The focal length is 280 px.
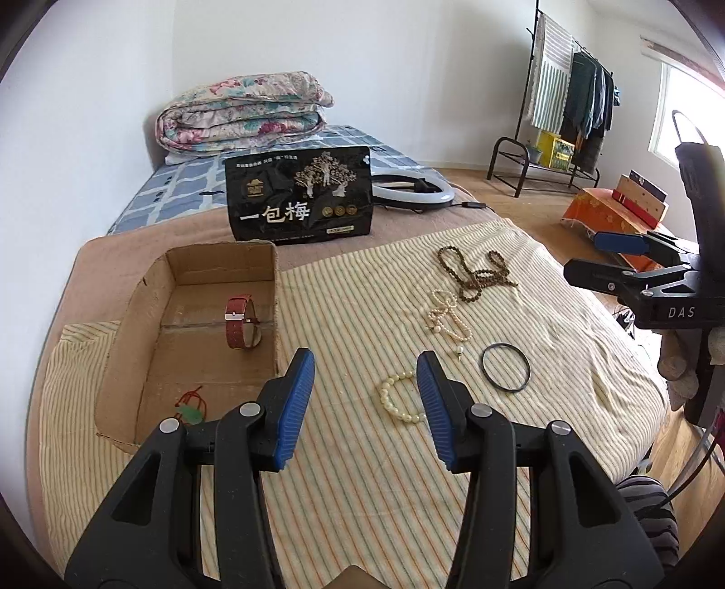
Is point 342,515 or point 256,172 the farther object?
point 256,172

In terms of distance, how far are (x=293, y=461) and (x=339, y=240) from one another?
1.158 ft

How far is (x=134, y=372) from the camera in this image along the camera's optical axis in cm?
20.8

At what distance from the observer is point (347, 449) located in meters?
0.22

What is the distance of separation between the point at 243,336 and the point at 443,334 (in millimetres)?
227

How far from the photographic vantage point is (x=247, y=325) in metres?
0.27

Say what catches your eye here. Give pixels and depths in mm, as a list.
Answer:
- green pendant (190, 409): 210 mm
- red watch (241, 321): 248 mm
- cardboard box (135, 312): 237 mm

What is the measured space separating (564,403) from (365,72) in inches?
70.93

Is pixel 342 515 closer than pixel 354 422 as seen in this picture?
Yes

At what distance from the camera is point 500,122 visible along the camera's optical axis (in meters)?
1.83

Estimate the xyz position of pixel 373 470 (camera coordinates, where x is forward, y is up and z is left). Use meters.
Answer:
(0.203, -0.159, -0.008)

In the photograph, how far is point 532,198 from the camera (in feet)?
5.78

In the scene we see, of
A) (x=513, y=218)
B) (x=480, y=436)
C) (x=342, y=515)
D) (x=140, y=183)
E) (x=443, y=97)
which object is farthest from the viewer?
(x=443, y=97)

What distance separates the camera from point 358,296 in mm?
366

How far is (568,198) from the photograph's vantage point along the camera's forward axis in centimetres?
198.3

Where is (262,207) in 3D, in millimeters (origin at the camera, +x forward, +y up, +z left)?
(404, 121, 157)

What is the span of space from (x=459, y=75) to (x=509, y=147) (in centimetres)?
68.3

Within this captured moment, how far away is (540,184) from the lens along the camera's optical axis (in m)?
2.09
